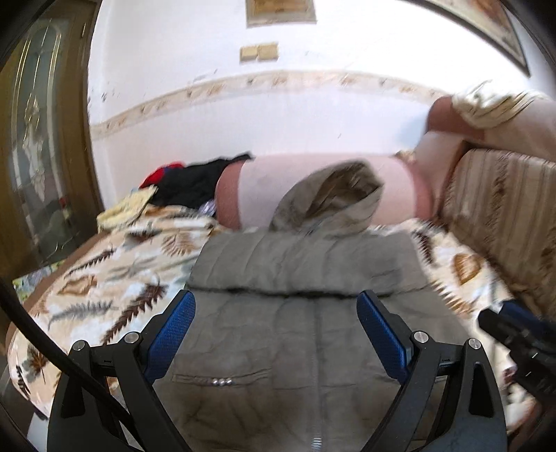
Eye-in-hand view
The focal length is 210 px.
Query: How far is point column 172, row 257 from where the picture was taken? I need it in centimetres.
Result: 54.3
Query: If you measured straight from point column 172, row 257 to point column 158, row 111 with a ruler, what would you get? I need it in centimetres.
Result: 80.3
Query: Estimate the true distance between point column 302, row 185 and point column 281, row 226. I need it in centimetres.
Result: 12.1
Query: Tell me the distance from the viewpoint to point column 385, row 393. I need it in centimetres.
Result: 17.9
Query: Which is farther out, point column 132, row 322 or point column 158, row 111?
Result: point column 158, row 111
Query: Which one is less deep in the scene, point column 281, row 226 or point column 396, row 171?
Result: point column 281, row 226
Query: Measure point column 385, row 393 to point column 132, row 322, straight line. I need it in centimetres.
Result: 43.5
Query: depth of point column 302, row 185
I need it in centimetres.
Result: 54.8
